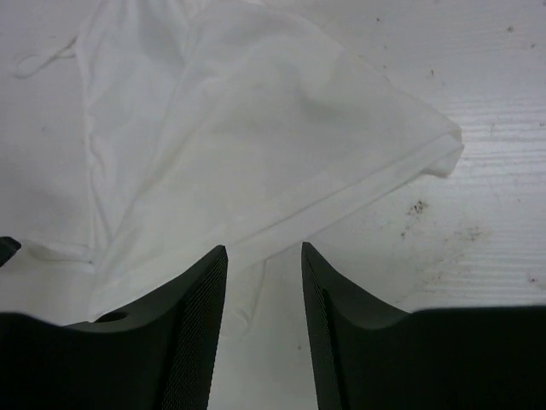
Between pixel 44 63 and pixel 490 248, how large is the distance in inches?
15.63

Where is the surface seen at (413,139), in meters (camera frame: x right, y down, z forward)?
(0.083, -0.041, 0.199)

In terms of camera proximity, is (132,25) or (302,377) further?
(132,25)

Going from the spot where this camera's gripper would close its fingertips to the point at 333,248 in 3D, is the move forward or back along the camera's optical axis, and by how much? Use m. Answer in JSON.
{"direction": "forward", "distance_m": 0.065}

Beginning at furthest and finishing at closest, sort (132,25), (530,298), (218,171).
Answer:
(132,25)
(218,171)
(530,298)

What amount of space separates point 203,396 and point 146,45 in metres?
0.27

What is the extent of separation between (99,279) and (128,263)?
36mm

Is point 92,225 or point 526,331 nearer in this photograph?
point 526,331

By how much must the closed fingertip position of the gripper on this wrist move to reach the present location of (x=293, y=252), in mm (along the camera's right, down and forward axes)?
(17, 10, 75)

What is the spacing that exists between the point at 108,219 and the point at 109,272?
44 millimetres

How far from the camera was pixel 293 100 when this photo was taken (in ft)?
0.74

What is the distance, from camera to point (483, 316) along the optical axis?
0.108ft

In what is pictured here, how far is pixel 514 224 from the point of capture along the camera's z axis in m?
0.18

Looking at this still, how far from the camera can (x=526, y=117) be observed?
0.587 feet

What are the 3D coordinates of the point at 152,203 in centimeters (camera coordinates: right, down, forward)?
(-9.7, -0.3, 26.6)

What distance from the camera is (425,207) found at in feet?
0.64

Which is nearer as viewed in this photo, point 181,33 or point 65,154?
point 181,33

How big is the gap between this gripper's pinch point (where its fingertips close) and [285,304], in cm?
8.9

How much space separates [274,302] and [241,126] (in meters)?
0.12

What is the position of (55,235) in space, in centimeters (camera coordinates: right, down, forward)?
(-20.0, 2.5, 30.4)

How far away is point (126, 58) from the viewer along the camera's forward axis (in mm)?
280

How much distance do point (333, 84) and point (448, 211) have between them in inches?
4.17

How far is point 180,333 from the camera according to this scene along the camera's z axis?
0.08 meters

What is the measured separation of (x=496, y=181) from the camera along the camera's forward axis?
183mm

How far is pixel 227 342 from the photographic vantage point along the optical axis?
24.0 cm

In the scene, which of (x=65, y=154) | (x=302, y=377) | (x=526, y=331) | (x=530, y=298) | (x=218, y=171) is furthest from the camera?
(x=65, y=154)

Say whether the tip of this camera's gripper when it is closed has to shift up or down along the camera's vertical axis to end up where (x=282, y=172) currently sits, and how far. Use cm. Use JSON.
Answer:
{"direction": "up", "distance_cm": 4.3}
